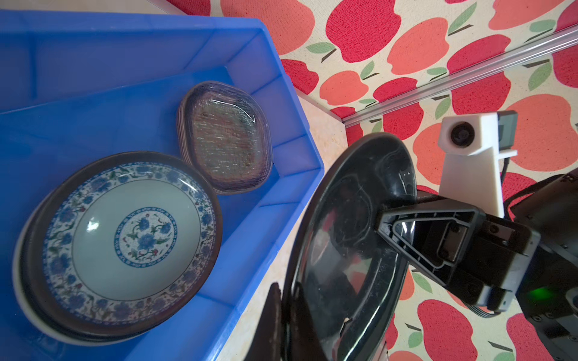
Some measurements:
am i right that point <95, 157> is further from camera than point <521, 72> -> nope
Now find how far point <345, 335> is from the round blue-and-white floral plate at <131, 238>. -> 199 millimeters
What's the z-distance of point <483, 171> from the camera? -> 171 millimeters
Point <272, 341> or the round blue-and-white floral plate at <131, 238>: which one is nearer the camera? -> point <272, 341>
